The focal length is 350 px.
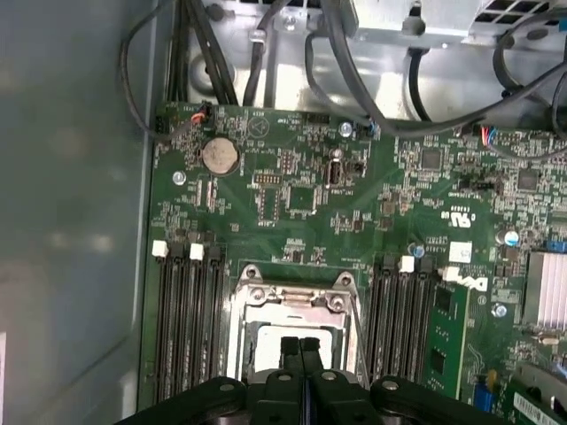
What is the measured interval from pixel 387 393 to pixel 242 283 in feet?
0.379

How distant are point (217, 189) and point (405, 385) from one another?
5.58 inches

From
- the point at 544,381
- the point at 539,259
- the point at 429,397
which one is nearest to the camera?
the point at 429,397

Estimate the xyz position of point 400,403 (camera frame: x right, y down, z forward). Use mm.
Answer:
(34, 54, 100)

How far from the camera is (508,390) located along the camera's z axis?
0.608 feet

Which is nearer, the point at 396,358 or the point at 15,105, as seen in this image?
the point at 15,105

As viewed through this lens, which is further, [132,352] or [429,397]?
[132,352]

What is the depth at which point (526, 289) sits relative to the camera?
0.206 meters

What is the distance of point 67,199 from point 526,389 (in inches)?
9.08

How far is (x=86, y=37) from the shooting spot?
0.441 ft

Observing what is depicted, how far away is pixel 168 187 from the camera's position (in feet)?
0.676

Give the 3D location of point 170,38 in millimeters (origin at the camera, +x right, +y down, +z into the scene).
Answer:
(-68, -110, 215)

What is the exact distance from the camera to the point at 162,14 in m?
0.197

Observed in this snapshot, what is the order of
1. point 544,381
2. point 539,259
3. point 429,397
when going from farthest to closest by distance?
point 539,259 > point 544,381 > point 429,397

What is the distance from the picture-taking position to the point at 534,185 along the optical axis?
0.204 m

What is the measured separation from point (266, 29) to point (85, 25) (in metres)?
0.113

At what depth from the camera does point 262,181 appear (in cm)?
20.5

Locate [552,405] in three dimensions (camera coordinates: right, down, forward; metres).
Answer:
(0.125, 0.088, 0.161)

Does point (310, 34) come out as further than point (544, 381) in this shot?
Yes

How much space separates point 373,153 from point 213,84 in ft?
0.342

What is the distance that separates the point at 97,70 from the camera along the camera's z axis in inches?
5.68

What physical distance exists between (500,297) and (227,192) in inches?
6.85

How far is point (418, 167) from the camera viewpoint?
0.673 ft
